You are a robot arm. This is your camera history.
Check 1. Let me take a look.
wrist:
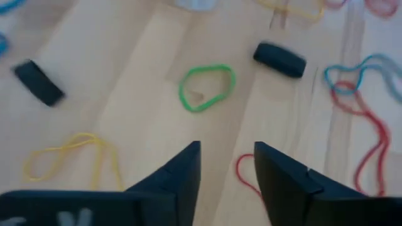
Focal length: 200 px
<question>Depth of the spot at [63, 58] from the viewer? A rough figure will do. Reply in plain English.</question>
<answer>The depth at the spot at [63, 58] is 224 millimeters.</answer>
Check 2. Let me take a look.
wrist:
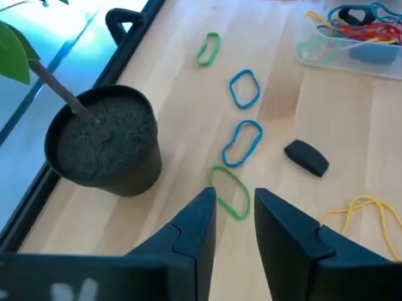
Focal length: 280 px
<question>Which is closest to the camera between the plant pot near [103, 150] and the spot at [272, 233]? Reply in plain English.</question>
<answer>Of the two, the plant pot near [103, 150] and the spot at [272, 233], the one nearest the camera is the spot at [272, 233].</answer>
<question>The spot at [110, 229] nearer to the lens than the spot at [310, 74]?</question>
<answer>yes</answer>
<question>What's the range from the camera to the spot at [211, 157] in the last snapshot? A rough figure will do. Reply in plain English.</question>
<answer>The distance between the lens and the spot at [211, 157] in the last snapshot is 366 millimeters.</answer>
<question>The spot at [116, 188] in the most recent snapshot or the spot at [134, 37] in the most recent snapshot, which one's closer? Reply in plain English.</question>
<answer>Checking the spot at [134, 37] in the most recent snapshot against the spot at [116, 188] in the most recent snapshot, the one with less depth is the spot at [116, 188] in the most recent snapshot.</answer>
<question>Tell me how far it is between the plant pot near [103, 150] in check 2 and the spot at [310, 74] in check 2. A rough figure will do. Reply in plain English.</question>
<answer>Measured point to point, the plant pot near [103, 150] in check 2 and the spot at [310, 74] in check 2 are 307 millimeters apart.</answer>
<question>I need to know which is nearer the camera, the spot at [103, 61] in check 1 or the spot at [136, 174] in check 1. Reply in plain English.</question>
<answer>Between the spot at [103, 61] in check 1 and the spot at [136, 174] in check 1, the one closer to the camera is the spot at [136, 174] in check 1.</answer>
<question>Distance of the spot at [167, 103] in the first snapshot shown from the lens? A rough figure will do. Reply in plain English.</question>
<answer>The estimated depth of the spot at [167, 103] in the first snapshot shown from the camera is 217 millimeters.</answer>
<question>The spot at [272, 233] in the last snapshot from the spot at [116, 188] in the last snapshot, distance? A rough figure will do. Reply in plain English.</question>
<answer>The spot at [272, 233] in the last snapshot and the spot at [116, 188] in the last snapshot sit about 253 millimeters from each other.</answer>
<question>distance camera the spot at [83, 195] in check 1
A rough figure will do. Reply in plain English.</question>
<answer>The depth of the spot at [83, 195] in check 1 is 35 millimeters.</answer>
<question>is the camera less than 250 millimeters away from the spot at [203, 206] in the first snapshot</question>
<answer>yes</answer>
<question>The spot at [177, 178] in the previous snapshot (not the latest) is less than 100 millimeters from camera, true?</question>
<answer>yes</answer>
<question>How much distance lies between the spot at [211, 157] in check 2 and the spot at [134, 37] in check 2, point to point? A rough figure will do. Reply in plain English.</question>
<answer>Measured point to point, the spot at [211, 157] in check 2 and the spot at [134, 37] in check 2 are 282 millimeters apart.</answer>
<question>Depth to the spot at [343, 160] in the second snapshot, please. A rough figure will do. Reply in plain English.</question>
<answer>The estimated depth of the spot at [343, 160] in the second snapshot from the camera is 334 millimeters.</answer>
